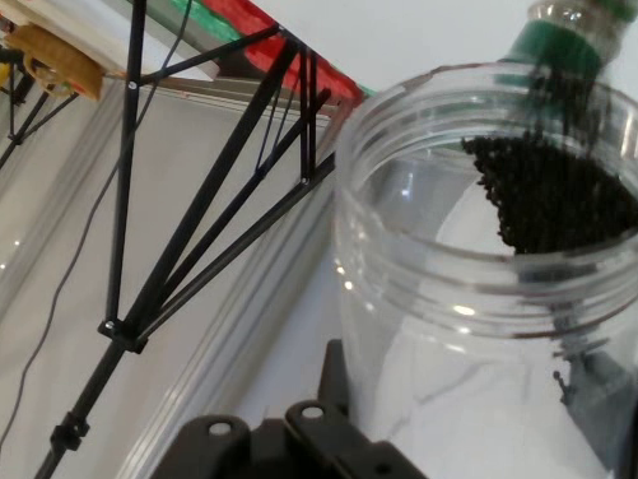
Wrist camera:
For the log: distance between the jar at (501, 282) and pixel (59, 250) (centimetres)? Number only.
251.3

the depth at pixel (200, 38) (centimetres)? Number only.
134.7

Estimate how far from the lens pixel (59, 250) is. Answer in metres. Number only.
2.491

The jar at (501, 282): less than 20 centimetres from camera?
Yes

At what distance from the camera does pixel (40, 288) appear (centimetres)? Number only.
241.1

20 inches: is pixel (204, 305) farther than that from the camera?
Yes

